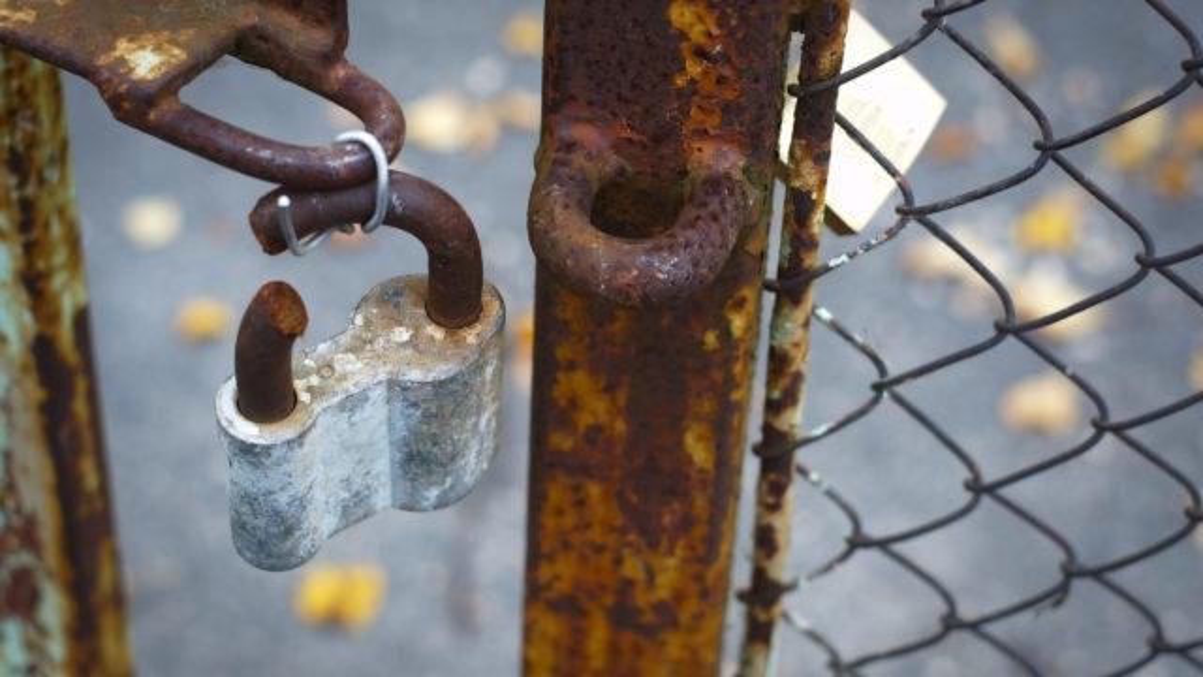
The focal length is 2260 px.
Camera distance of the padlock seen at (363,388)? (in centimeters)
50.3 cm
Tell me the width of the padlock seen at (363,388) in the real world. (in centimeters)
6.3 cm
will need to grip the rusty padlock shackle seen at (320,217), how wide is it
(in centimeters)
5.7 cm
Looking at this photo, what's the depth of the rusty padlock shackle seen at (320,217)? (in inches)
18.4 in
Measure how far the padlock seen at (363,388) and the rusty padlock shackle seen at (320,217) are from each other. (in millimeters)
50 mm
